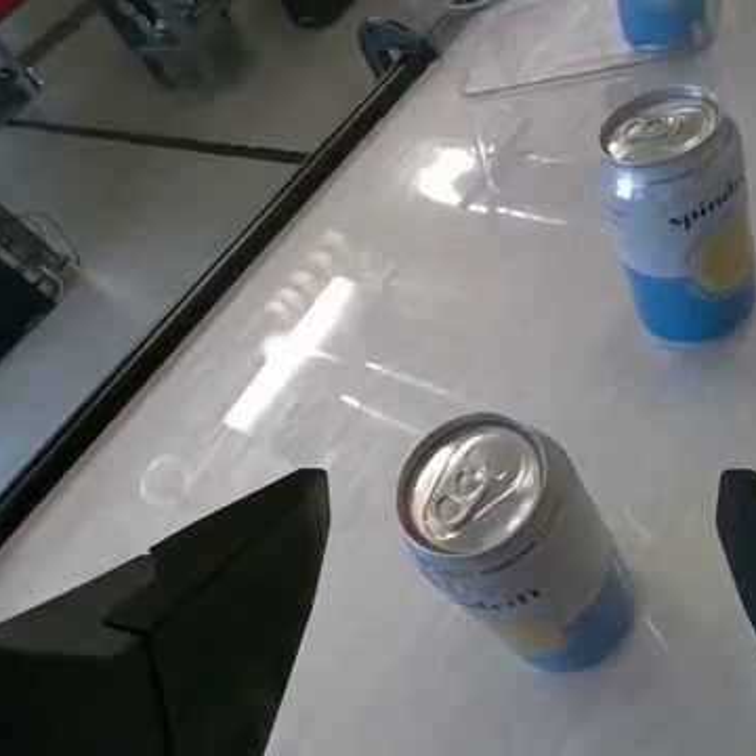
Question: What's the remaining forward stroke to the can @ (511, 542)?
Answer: around 0.086 meters

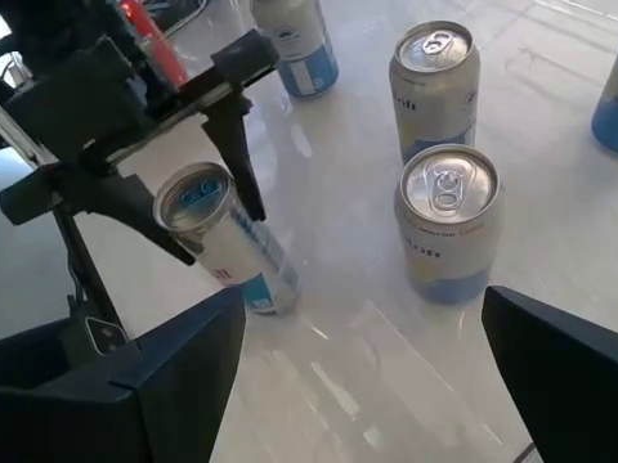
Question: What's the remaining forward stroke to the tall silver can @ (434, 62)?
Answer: around 0.215 meters

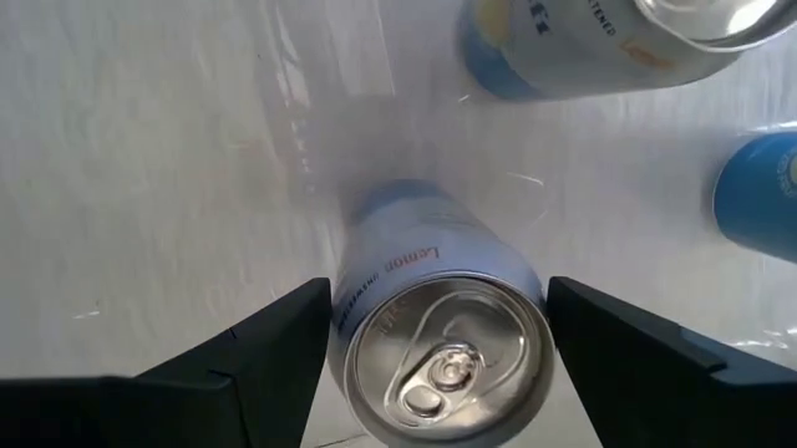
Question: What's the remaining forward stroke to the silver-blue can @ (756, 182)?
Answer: around 0.103 meters

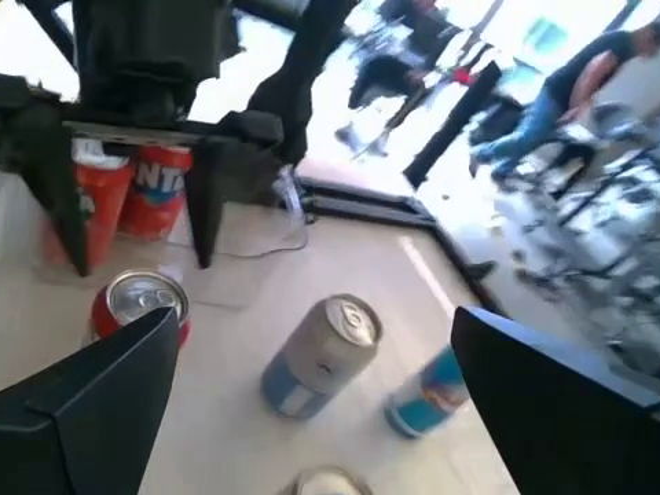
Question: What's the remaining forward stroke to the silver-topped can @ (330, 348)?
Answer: around 0.196 meters

